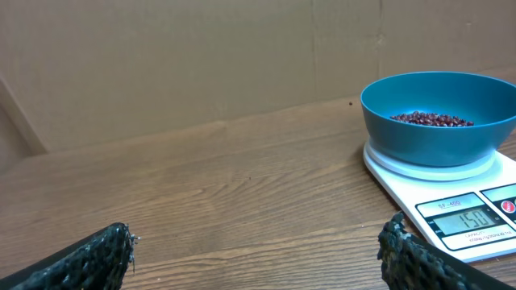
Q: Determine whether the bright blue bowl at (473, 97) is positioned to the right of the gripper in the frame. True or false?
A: true
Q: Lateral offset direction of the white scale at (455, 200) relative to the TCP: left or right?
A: right
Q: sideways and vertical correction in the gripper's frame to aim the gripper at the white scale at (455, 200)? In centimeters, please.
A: right: 20.8, down: 10.0
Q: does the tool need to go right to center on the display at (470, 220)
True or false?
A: true
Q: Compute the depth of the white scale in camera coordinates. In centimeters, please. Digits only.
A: 27.3
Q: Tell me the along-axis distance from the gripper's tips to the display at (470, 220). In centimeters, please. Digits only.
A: 12.8
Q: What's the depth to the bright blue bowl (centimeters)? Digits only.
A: 34.4
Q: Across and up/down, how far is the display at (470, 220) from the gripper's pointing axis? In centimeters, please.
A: right: 21.0, down: 10.7
